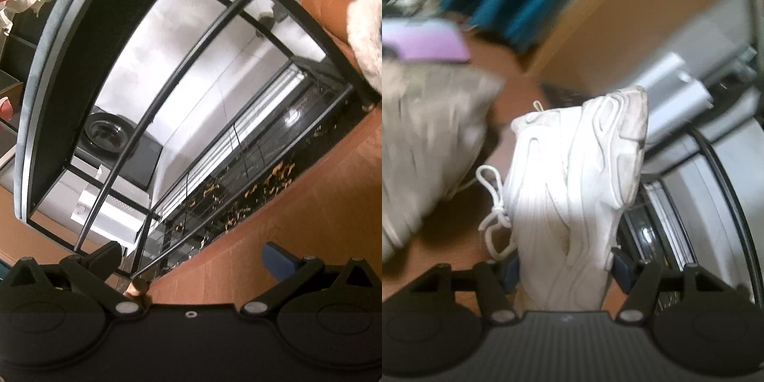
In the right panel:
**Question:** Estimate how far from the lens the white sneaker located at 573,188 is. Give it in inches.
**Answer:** 5.1 in

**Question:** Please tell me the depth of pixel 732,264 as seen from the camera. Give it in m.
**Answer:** 1.164 m

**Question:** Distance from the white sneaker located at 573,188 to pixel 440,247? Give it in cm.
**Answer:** 21.1 cm

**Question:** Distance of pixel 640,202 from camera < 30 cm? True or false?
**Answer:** false

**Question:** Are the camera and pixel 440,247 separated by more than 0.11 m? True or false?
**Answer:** true

